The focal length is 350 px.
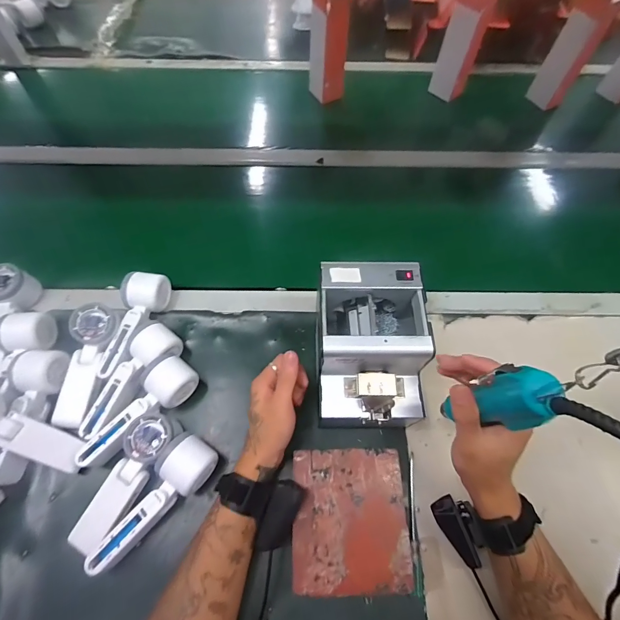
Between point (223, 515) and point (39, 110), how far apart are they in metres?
1.134

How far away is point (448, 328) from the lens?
1.796 feet

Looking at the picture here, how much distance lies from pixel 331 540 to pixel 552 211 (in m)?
1.212

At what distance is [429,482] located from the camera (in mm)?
452

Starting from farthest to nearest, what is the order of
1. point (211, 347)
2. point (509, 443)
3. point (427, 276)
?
point (427, 276) → point (211, 347) → point (509, 443)

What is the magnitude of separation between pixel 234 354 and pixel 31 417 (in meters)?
0.265

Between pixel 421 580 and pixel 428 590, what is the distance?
14 millimetres

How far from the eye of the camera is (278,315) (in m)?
0.549

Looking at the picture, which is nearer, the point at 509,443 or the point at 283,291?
the point at 509,443

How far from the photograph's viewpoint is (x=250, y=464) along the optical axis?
400 mm

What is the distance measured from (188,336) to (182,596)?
1.034 feet

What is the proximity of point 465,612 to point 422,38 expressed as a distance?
1.153 metres

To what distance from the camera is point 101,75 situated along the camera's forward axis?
878 mm

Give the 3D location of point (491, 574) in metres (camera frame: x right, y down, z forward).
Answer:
(0.200, 0.292, 0.389)

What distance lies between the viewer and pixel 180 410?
0.490m

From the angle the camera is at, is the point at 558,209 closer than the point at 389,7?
No

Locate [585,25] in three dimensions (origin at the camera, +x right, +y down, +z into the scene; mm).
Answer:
(537, -554, 686)

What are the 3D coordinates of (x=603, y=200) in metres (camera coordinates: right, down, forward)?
(0.853, -0.318, 1.022)

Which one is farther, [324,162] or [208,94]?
[208,94]

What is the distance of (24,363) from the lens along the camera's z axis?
0.462 m

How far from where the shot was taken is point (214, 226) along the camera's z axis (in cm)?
86.1

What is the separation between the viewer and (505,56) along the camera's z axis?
3.043 ft

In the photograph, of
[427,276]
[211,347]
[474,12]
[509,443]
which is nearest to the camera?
[509,443]
